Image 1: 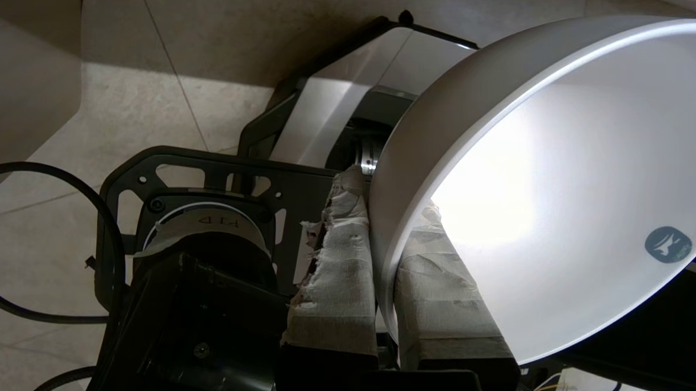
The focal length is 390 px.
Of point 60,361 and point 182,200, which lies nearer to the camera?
Point 182,200.

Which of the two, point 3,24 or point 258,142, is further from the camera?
Point 258,142.

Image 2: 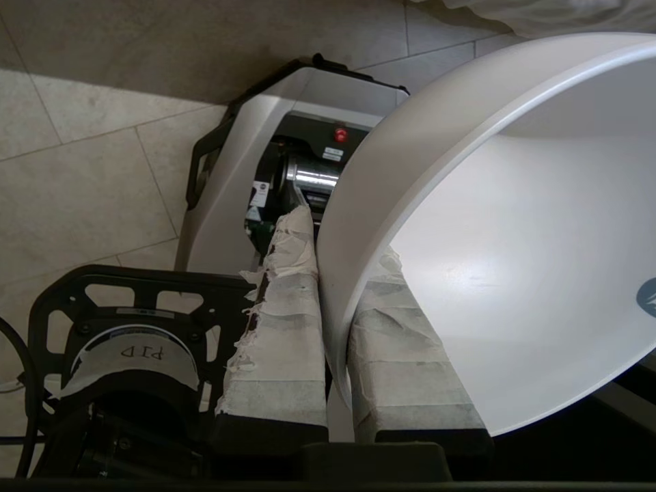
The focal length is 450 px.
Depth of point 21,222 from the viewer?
1.107 m.

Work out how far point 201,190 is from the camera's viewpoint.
0.996 m.

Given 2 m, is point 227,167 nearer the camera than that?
Yes.

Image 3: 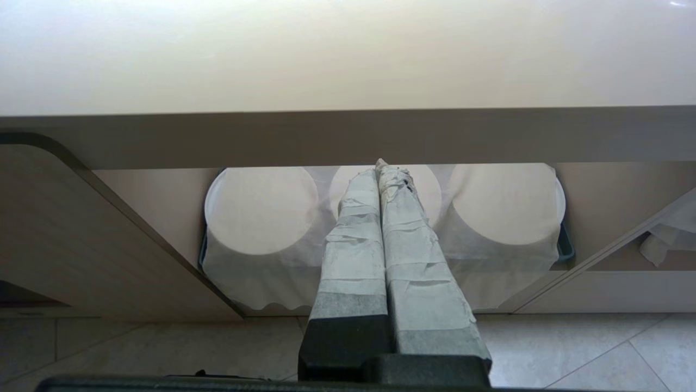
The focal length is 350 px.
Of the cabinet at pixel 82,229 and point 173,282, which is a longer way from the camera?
Point 173,282.

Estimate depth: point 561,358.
1.042 m.

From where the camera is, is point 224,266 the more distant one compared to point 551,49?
Yes.

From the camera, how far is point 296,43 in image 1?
0.762 m.

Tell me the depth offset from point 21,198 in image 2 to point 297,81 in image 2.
-0.197 m.

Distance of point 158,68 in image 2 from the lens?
1.023 m.

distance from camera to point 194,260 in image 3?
0.713 m.

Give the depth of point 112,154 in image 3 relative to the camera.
0.392 m.

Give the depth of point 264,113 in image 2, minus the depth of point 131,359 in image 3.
-0.155 m.

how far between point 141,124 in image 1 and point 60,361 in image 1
0.706 m.

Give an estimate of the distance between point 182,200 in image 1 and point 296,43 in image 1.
0.567 m.

